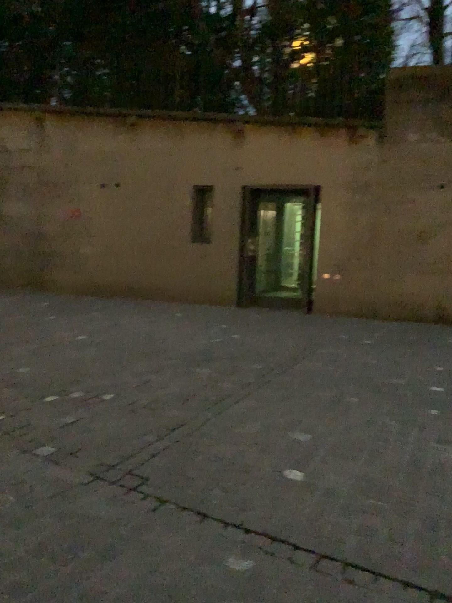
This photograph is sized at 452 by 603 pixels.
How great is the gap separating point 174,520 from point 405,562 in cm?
94

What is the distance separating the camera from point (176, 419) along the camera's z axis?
330 centimetres

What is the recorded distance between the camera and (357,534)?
2119mm

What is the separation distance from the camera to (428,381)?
13.7ft

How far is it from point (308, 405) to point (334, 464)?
87cm

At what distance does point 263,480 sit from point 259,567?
26.3 inches

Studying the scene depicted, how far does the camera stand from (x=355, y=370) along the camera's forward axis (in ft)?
14.5

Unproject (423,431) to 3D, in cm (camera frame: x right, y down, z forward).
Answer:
(127, 87, 321)

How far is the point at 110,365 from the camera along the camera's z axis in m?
4.47

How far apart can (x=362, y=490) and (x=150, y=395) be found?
177cm

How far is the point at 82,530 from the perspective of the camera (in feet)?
6.68

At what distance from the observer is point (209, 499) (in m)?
2.35

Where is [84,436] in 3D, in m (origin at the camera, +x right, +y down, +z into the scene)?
(-0.83, 0.83, 2.97)

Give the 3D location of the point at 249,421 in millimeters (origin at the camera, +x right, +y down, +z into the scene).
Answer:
(160, 828, 3283)

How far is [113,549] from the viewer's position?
1926mm

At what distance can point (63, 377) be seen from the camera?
4090mm

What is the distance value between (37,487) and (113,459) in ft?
1.43
